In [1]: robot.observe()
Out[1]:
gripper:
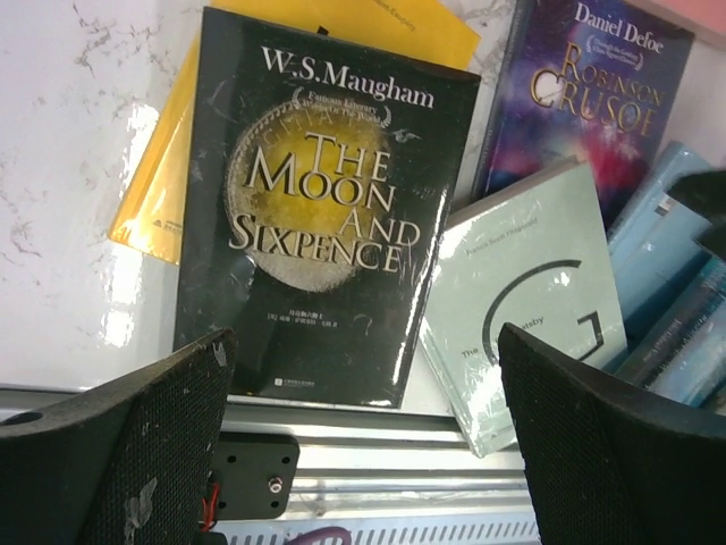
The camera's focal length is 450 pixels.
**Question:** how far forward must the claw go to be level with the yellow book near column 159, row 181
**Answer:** 121 mm.

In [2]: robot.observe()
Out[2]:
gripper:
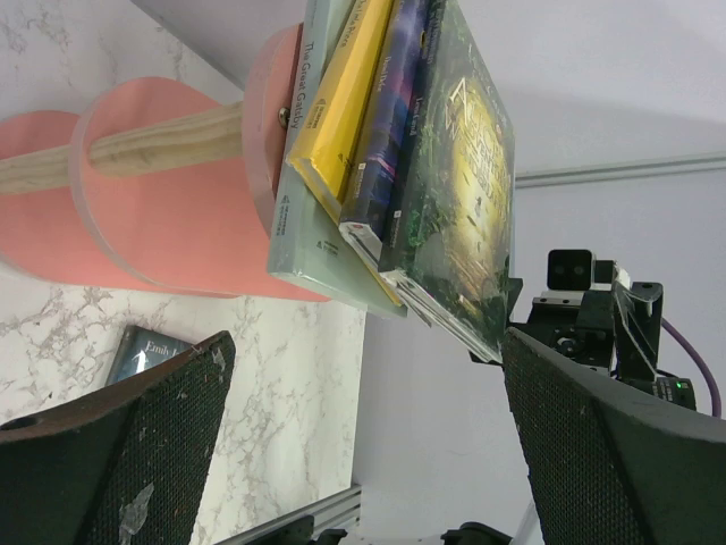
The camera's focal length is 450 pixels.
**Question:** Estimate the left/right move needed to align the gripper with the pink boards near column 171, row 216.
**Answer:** 165 mm to the left.

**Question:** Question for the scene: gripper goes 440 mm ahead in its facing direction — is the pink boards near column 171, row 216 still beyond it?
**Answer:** No.

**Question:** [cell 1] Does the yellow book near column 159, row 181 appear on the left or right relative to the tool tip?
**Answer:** Left.

